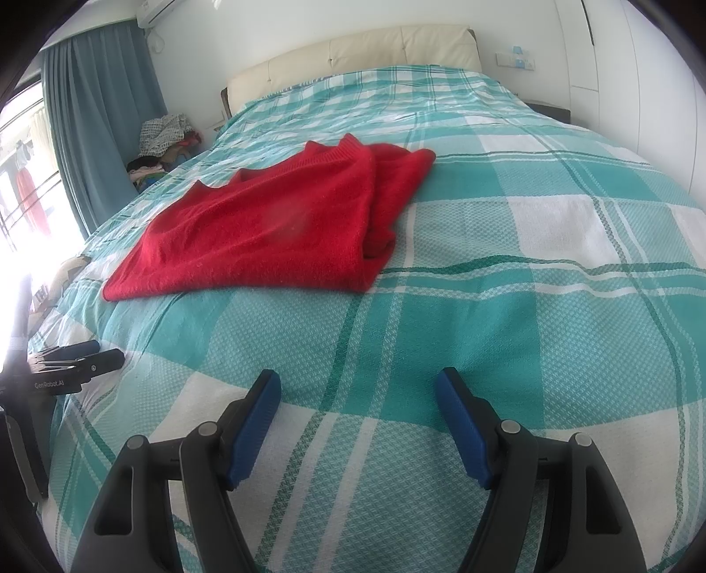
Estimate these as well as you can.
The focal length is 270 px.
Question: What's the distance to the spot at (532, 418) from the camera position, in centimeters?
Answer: About 7.3 centimeters.

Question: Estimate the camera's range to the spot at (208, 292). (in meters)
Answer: About 0.171 meters.

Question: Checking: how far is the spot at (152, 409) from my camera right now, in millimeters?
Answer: About 109 millimeters.

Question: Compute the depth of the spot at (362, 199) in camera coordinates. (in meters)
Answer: About 0.183 meters.

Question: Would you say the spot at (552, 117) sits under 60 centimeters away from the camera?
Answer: No.

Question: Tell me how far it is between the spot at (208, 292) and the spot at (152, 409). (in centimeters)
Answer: About 9.1 centimeters.

